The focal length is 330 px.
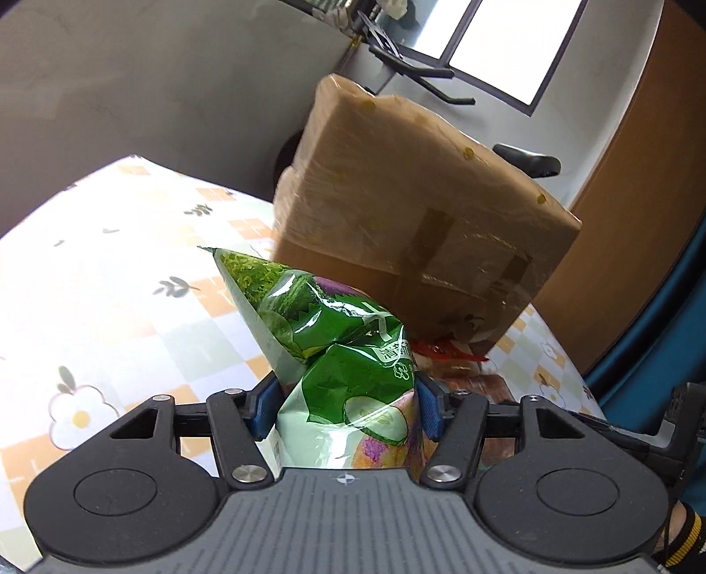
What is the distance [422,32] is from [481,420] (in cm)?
189.2

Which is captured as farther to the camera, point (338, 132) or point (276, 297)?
point (338, 132)

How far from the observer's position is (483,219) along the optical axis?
0.277 meters

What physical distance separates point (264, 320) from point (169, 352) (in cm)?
17.3

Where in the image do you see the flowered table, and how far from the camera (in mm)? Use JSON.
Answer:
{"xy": [132, 318], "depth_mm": 247}

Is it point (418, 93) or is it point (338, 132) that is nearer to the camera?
point (338, 132)

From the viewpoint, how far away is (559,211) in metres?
0.276

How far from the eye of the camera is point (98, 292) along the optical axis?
247mm

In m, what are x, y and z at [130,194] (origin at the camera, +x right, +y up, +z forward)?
(-0.317, 0.150, 0.388)

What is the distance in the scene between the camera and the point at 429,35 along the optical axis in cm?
127.3

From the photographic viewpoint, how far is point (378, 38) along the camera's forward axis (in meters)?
0.958

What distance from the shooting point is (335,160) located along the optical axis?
24.0cm

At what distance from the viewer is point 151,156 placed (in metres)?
0.969

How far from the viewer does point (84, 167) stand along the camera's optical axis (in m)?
0.753

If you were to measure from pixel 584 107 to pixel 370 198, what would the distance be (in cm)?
133.4

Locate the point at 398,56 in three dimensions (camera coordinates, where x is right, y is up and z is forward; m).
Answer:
(0.209, 0.985, 1.080)

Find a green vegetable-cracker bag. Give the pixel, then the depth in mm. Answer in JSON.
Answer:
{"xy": [335, 353], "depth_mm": 113}

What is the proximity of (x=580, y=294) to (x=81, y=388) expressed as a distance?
3.007 ft

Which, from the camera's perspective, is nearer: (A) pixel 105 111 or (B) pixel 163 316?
(B) pixel 163 316
